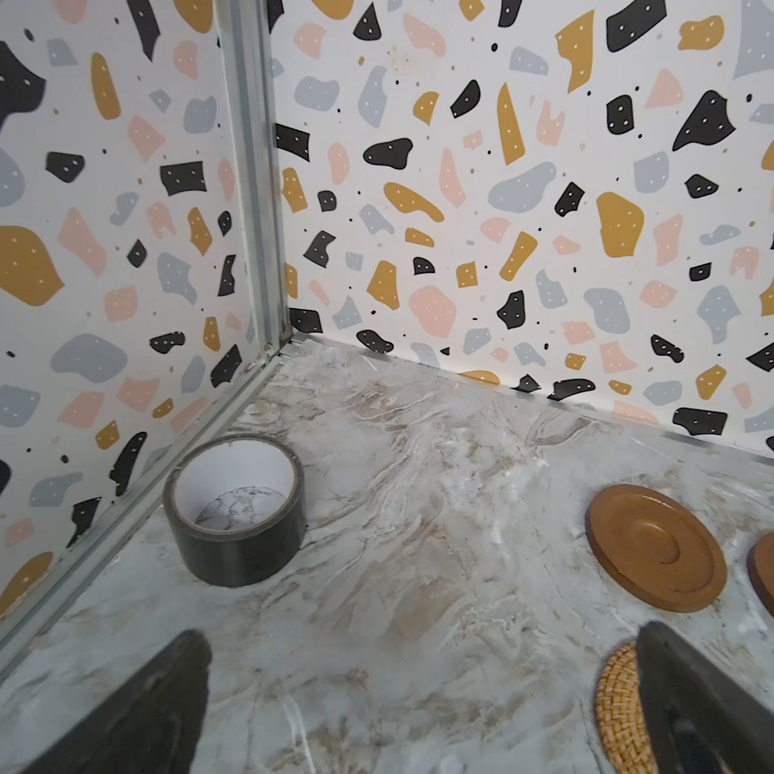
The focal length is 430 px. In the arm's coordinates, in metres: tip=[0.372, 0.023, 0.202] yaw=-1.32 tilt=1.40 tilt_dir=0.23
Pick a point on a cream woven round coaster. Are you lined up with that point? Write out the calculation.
Cream woven round coaster: pixel (618, 707)
Going straight down, the gripper lands: below the picture
Offset right in the picture: about 0.149 m
Offset up in the picture: about 0.065 m
Picture right, in the arm's axes = (cos(yaw), sin(yaw)) = (cos(-1.32), sin(-1.32)) = (0.248, -0.969)
Picture up, in the arm's axes = (-sin(yaw), cos(yaw)) = (0.969, 0.248)
Move = offset right * picture right + offset up * picture up = 0.149 * (0.248, -0.969) + 0.065 * (0.969, 0.248) = (0.100, -0.128) m
New position = tip + move = (0.372, 0.023) + (0.100, -0.128) = (0.472, -0.105) m
Length of the move = sqrt(0.100^2 + (-0.128)^2) = 0.162 m
Lined up (within 0.02 m)? 0.162 >= 0.02, so no
